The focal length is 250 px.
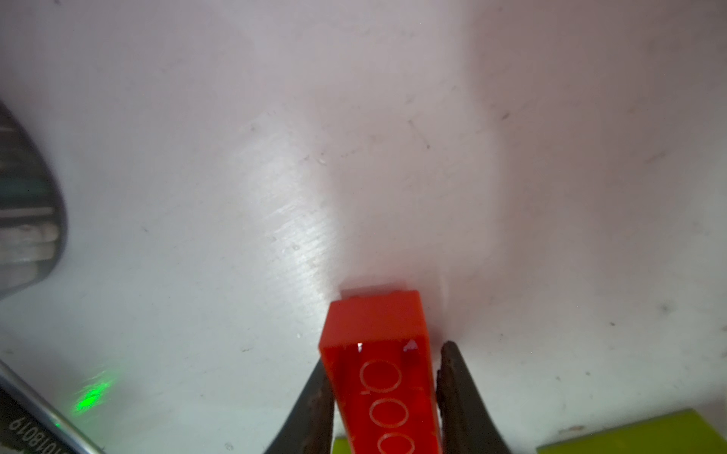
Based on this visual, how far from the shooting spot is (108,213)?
89 millimetres

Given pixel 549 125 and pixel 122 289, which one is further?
pixel 122 289

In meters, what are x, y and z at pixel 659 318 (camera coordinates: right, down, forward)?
(0.105, 0.032, 0.091)

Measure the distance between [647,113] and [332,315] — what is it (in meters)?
0.106

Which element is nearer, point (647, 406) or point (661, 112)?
point (661, 112)

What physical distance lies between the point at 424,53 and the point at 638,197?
0.076 meters

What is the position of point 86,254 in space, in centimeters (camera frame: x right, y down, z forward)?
(-10.5, 1.1, 9.6)

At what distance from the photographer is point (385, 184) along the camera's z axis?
8.0 cm

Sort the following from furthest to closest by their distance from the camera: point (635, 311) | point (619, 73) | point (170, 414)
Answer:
point (170, 414) > point (635, 311) > point (619, 73)

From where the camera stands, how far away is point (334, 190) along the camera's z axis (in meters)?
0.082

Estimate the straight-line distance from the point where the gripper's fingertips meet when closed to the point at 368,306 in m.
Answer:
0.025

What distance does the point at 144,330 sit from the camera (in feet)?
0.351

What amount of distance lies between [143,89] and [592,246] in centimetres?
14.6

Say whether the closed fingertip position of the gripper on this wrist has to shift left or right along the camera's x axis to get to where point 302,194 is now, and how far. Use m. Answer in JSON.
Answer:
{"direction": "left", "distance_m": 0.020}

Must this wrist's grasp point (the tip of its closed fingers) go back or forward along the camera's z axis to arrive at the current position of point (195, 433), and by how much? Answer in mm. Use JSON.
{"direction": "forward", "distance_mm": 35}

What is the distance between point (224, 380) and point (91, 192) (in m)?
0.087

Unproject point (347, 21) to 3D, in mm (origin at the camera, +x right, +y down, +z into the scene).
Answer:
(-5, -49, 66)

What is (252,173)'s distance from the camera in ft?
0.267

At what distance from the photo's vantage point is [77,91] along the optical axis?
0.076 m

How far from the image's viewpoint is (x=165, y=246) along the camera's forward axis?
92 millimetres

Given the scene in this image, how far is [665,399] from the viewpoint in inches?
4.09

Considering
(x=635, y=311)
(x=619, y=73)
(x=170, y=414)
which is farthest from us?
(x=170, y=414)

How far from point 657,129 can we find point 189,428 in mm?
217

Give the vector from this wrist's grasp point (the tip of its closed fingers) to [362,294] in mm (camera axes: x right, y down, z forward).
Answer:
(0, -26, 1)

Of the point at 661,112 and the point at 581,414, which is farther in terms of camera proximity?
the point at 581,414

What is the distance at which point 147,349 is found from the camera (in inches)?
4.37

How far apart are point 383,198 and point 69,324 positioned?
14.3 cm
